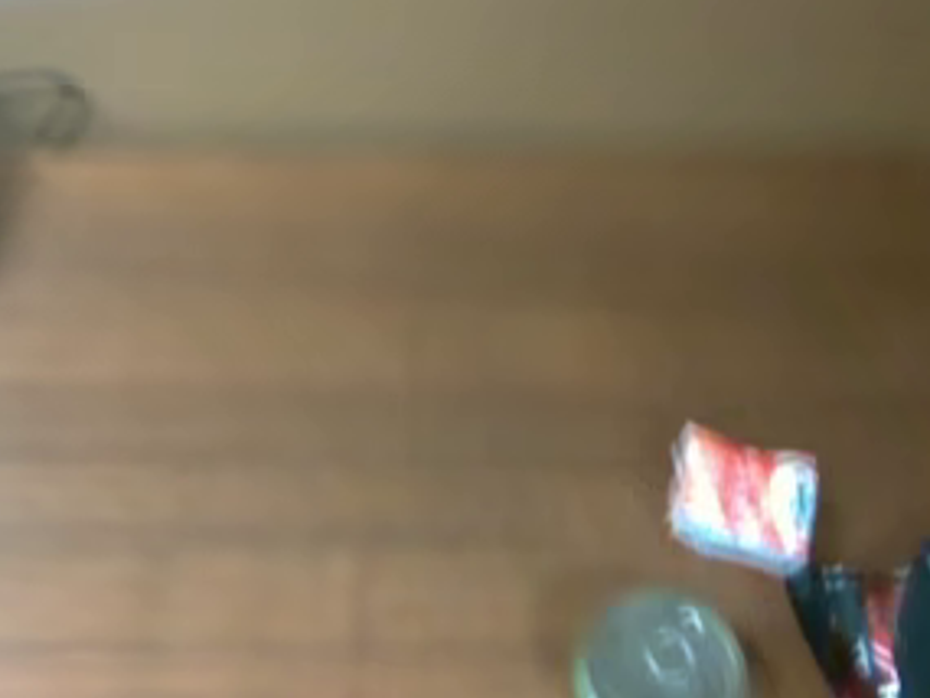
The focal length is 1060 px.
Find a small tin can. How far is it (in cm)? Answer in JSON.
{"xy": [664, 660], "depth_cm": 49.6}
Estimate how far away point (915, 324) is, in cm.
67.1
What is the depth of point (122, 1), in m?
0.661
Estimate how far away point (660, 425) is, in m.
0.612
